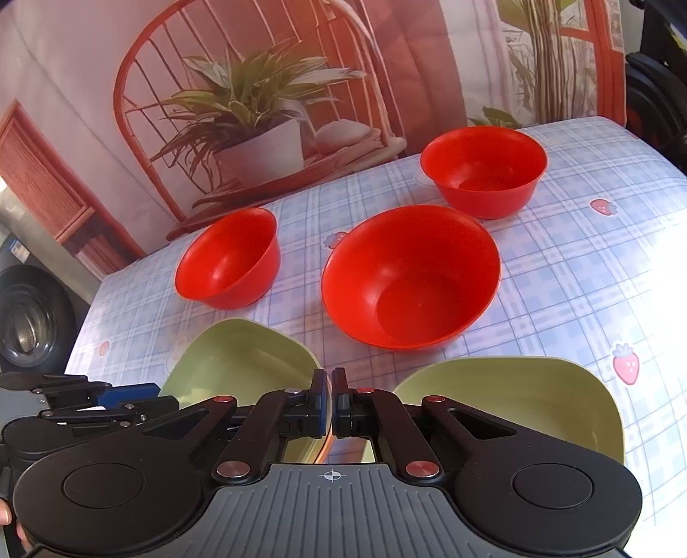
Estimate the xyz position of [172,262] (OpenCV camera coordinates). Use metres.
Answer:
(-0.236, -0.052, 0.428)

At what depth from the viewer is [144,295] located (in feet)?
1.330

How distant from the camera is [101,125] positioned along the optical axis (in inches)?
14.21

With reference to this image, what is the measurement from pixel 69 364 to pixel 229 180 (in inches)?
16.52

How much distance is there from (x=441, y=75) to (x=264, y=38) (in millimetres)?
265

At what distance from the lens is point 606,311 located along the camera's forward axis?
16.9 cm

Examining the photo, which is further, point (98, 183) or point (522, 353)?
point (98, 183)

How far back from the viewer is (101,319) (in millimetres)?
422

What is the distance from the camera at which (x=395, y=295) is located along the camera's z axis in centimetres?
24.3

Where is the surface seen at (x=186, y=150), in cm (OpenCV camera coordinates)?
(-23.4, -23.7, 43.7)

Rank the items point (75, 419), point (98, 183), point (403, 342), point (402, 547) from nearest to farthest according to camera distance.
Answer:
point (402, 547) → point (75, 419) → point (403, 342) → point (98, 183)

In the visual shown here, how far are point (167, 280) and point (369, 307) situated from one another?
0.993 feet

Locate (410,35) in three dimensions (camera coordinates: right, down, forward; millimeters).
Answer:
(110, -369, 327)

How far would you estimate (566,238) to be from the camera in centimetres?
21.6

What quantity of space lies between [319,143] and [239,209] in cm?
18.5

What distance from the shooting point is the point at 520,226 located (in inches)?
9.49

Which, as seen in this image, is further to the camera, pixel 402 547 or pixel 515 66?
pixel 515 66

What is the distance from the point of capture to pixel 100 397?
0.181 m

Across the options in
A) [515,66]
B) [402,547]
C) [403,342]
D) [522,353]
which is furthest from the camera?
[515,66]

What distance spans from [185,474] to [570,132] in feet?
1.615

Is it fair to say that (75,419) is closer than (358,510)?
No

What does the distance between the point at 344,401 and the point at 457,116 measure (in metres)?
0.512

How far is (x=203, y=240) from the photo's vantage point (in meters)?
0.324
